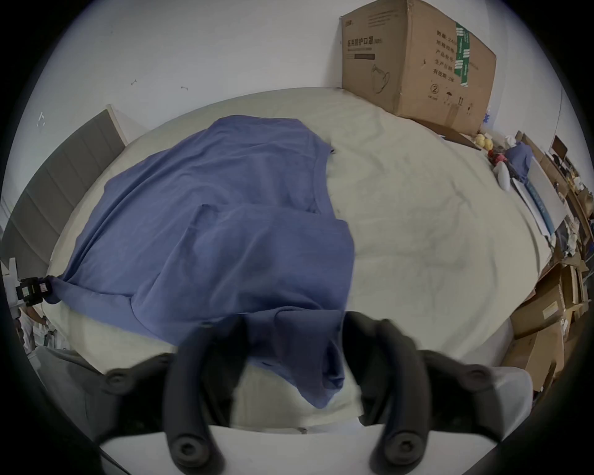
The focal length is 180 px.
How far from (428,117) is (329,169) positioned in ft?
1.90

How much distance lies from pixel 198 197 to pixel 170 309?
0.609 ft

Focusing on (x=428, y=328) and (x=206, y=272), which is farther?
(x=206, y=272)

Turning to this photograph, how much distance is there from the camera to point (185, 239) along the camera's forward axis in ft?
0.69

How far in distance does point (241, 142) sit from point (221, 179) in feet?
0.29

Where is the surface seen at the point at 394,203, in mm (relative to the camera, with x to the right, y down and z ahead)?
(125, -45, 201)

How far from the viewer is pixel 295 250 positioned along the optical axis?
20.0cm

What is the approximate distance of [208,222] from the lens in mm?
233

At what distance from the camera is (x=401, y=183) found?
22.2 cm

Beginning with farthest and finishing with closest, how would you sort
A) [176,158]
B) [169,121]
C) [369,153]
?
[169,121]
[176,158]
[369,153]

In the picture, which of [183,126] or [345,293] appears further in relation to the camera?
[183,126]

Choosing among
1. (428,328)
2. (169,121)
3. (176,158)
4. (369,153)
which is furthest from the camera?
(169,121)

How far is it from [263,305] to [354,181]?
19.3cm

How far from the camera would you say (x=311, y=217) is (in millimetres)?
223

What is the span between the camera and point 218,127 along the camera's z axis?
0.33 metres

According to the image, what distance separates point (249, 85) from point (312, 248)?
1.04 m

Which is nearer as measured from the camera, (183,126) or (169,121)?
(183,126)

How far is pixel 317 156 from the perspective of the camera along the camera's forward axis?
0.839 ft

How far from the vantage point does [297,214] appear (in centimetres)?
22.5

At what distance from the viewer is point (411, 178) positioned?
0.23 meters

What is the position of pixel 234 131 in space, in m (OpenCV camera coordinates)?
(-0.134, -0.227, 0.318)

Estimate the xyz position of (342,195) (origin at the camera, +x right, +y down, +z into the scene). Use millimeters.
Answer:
(57, -53, 211)

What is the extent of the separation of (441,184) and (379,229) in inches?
7.10
